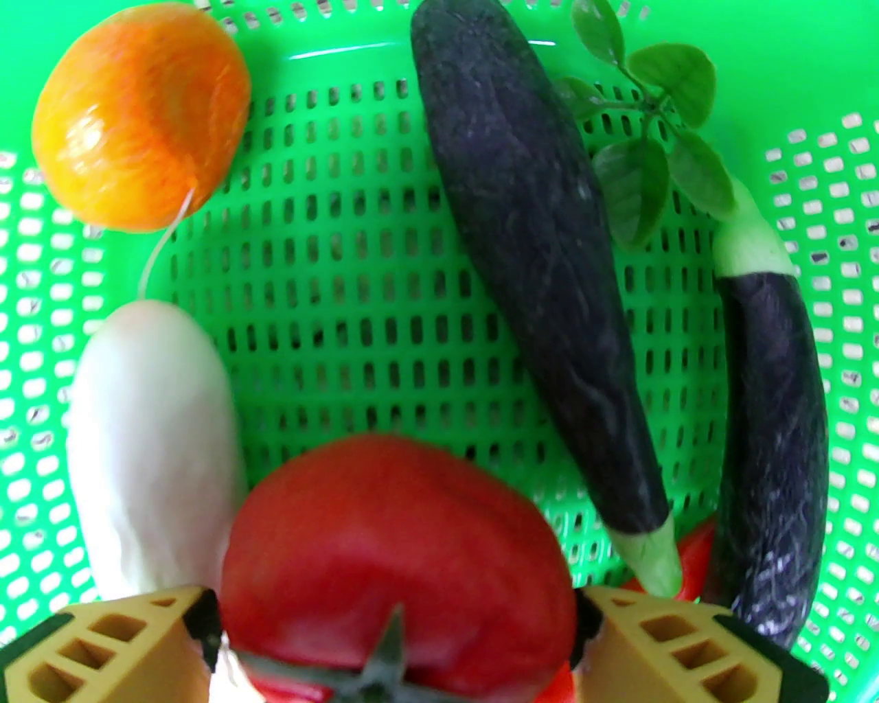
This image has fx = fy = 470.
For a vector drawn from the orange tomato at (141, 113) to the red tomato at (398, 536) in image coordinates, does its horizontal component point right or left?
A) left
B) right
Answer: B
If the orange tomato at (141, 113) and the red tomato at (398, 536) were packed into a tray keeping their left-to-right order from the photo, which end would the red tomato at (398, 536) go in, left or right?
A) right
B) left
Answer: A
